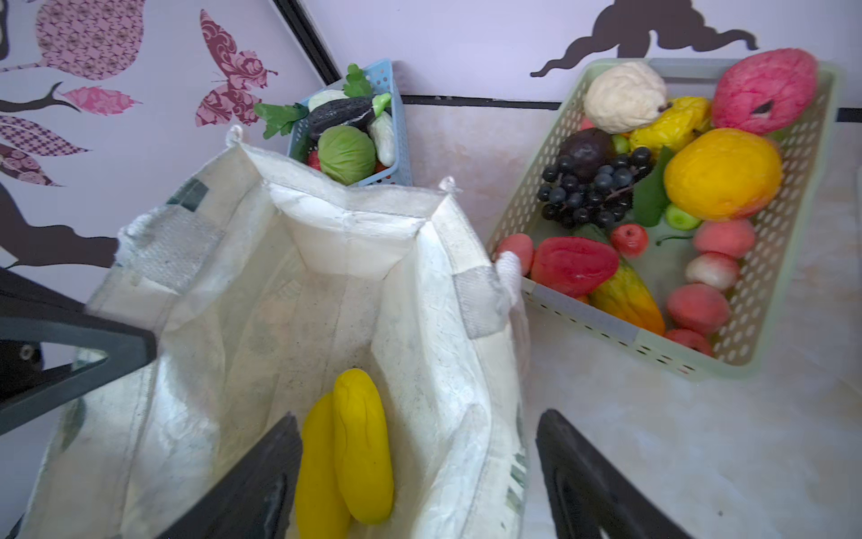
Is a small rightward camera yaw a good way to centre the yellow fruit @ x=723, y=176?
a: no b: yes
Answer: b
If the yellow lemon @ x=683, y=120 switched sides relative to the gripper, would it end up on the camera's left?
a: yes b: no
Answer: a
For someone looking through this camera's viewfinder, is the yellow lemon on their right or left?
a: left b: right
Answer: b
